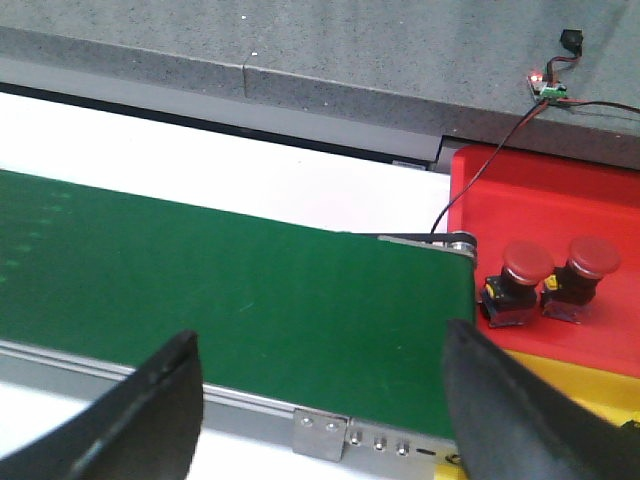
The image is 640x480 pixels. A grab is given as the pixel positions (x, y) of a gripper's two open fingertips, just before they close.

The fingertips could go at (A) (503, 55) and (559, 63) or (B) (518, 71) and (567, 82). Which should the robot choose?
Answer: B

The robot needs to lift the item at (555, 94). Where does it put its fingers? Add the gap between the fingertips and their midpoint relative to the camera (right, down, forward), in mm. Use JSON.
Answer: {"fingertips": [[516, 79], [572, 91]], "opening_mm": 57, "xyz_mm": [236, -149, 516]}

